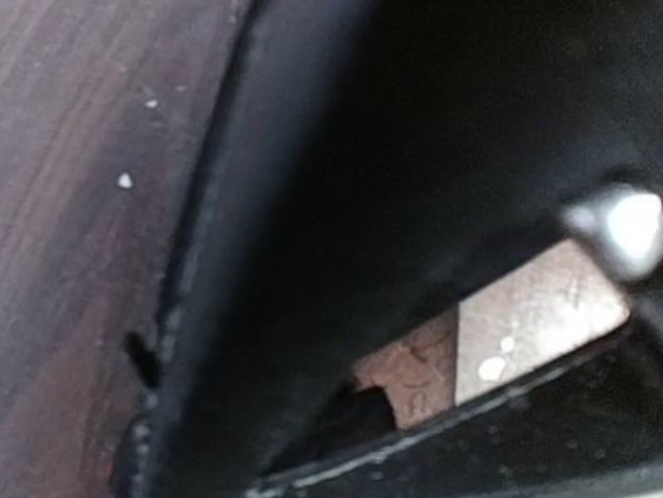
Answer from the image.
How far away from the viewer does the spot at pixel (157, 119) sit?
Answer:
127 millimetres
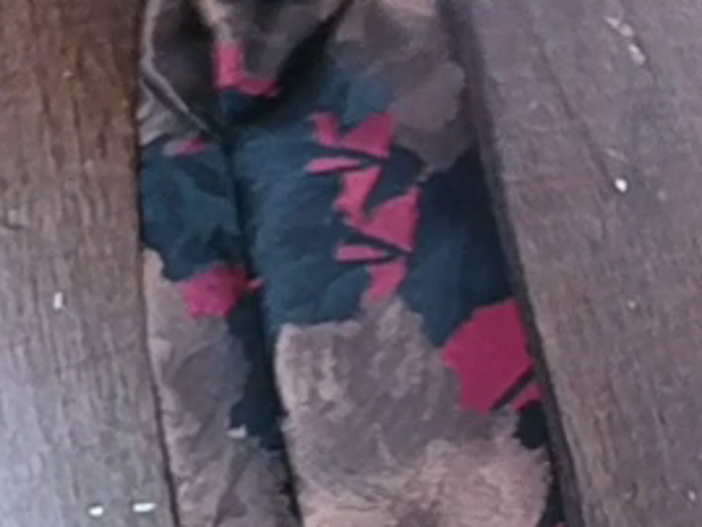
How far away from the viewer does the spot at pixel (116, 486) sit?
Answer:
104 millimetres
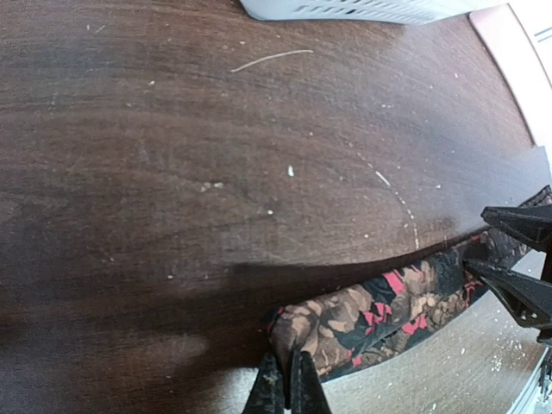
How far away from the viewer does the spot at pixel (492, 105) sit?
Answer:
295 millimetres
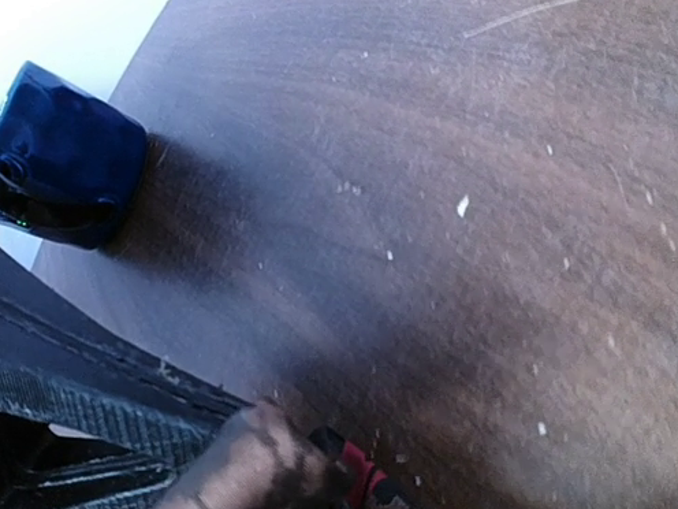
How far away from the viewer does the spot at pixel (380, 272) sit?
Answer:
113 millimetres
